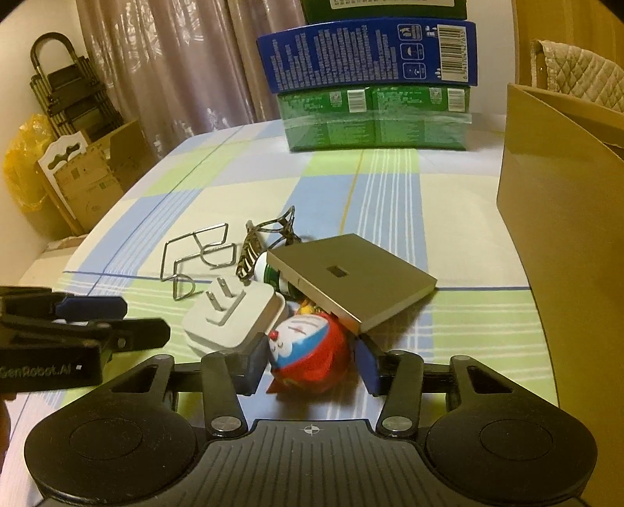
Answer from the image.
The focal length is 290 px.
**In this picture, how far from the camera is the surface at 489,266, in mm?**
It's 204 millimeters away.

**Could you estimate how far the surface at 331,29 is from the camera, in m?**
The surface at 331,29 sits about 0.266 meters away.

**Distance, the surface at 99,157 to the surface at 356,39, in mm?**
Approximately 1010 millimeters.

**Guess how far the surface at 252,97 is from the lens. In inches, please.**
47.8 inches.

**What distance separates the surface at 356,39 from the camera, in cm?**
Roughly 27.1 centimeters from the viewpoint.

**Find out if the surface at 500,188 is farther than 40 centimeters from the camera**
Nope

